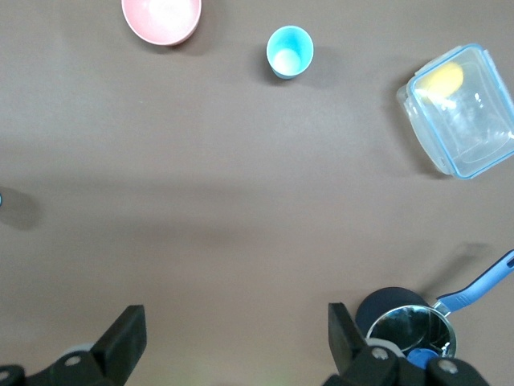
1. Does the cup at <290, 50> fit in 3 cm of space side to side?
No.
